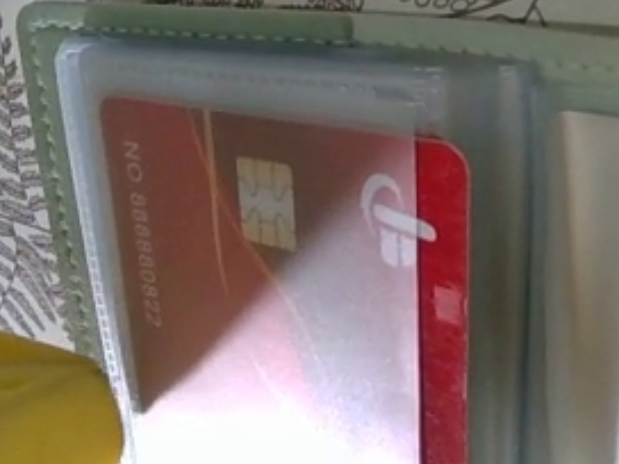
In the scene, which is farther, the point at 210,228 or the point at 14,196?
the point at 14,196

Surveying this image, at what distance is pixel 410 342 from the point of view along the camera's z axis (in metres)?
0.101

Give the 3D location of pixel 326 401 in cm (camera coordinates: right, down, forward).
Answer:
(0.2, 2.2, 11.4)

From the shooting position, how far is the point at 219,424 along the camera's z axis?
131 mm

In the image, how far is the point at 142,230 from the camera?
12.7 cm

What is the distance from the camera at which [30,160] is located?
6.32 inches

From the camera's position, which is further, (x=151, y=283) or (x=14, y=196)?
(x=14, y=196)

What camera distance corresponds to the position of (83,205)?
0.463 ft

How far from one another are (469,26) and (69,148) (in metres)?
0.072

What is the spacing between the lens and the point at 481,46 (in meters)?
0.097

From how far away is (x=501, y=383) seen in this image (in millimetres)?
102

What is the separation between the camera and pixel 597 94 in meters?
0.090

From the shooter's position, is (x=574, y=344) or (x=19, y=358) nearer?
(x=574, y=344)

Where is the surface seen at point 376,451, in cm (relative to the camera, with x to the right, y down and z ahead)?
(0.8, 2.7, 11.1)

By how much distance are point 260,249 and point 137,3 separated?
4.4 cm

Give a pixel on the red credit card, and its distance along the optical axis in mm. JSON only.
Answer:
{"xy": [290, 278], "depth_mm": 110}
